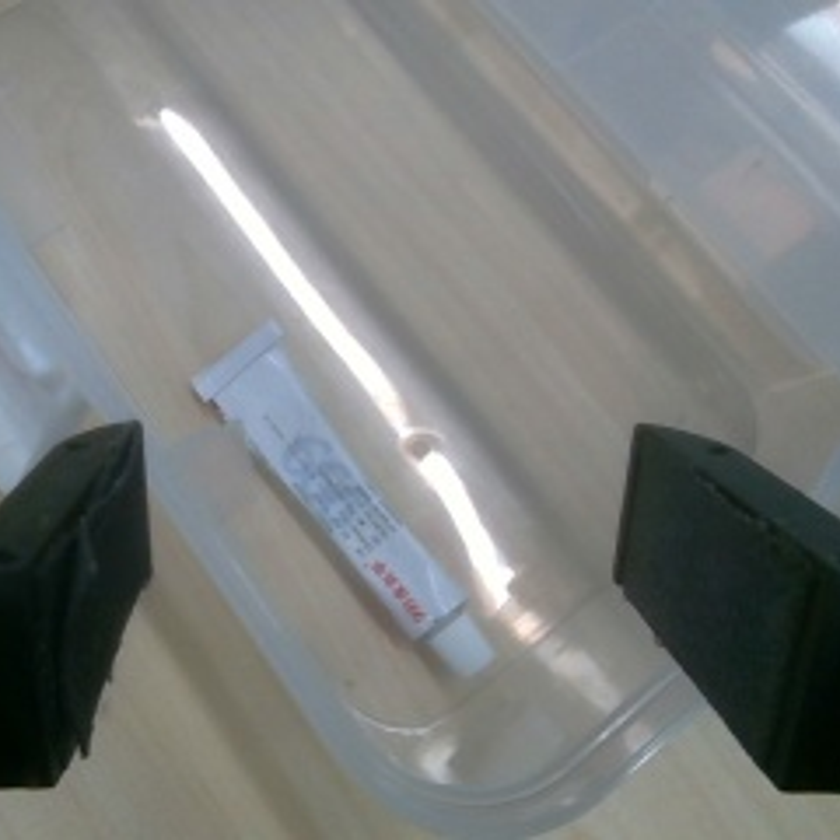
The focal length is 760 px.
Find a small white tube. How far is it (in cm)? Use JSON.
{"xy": [250, 386], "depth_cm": 24.6}
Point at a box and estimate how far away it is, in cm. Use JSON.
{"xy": [568, 218], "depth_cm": 28.1}
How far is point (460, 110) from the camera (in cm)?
29.2
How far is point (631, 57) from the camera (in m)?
0.300
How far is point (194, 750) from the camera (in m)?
0.231
